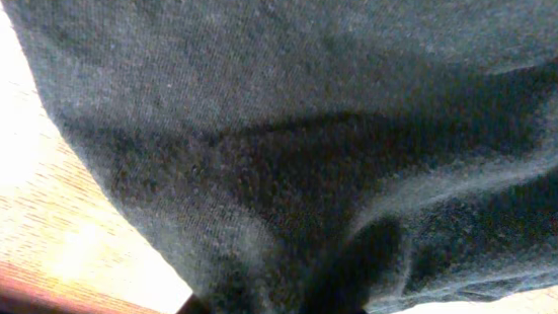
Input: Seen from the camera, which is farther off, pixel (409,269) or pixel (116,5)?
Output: Pixel (409,269) is deeper.
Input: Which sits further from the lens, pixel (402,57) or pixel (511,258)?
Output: Pixel (511,258) is more distant.
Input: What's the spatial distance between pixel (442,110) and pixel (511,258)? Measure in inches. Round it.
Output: They're about 2 inches apart.
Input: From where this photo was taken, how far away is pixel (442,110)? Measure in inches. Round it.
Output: 3 inches or so.
